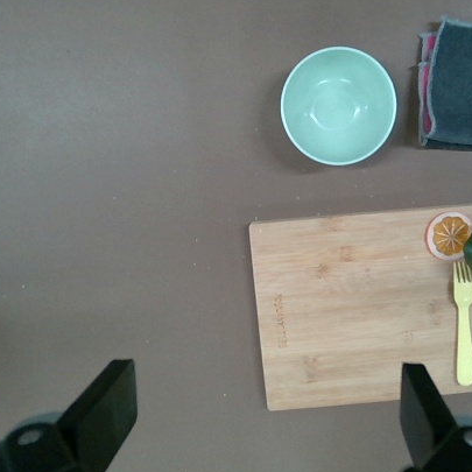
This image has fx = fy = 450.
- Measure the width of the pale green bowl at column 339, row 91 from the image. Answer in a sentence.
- The pale green bowl at column 339, row 91 is roughly 0.118 m across.
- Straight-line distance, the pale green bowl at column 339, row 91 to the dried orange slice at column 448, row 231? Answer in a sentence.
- A straight line from the pale green bowl at column 339, row 91 to the dried orange slice at column 448, row 231 would be 0.203 m long.
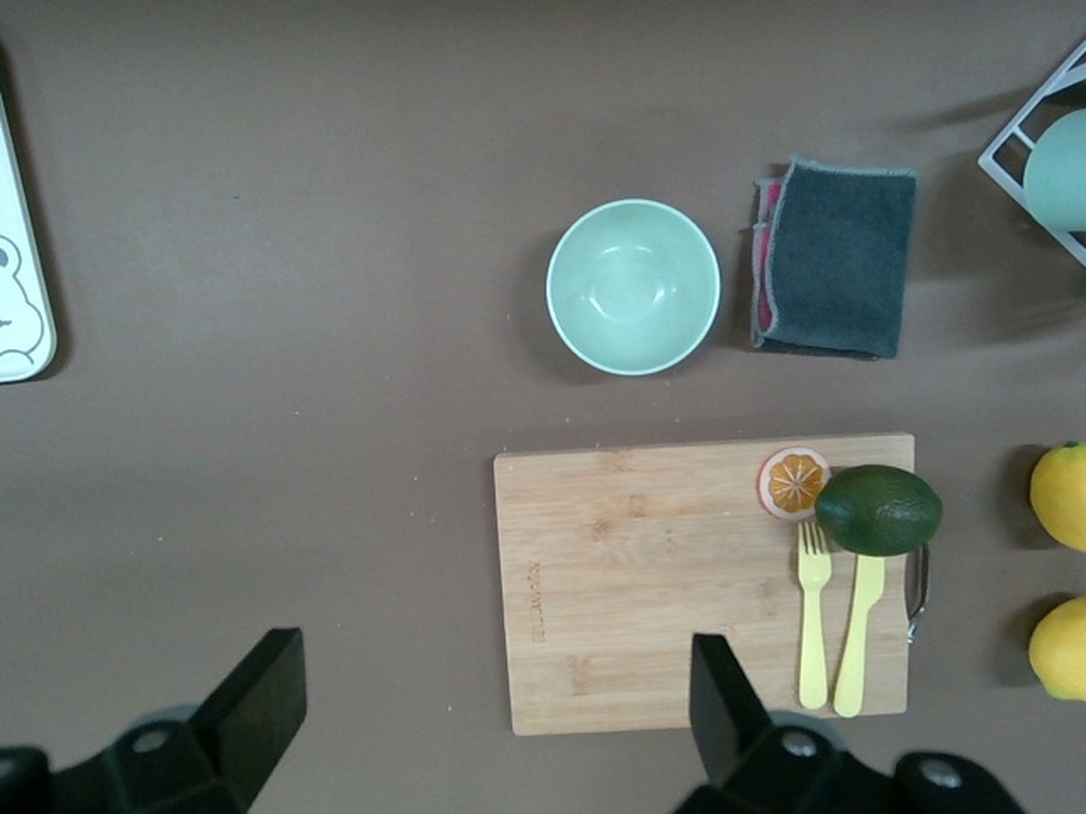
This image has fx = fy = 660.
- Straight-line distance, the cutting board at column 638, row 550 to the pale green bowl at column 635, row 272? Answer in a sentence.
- A straight line from the cutting board at column 638, row 550 to the pale green bowl at column 635, row 272 would be 0.216 m long.
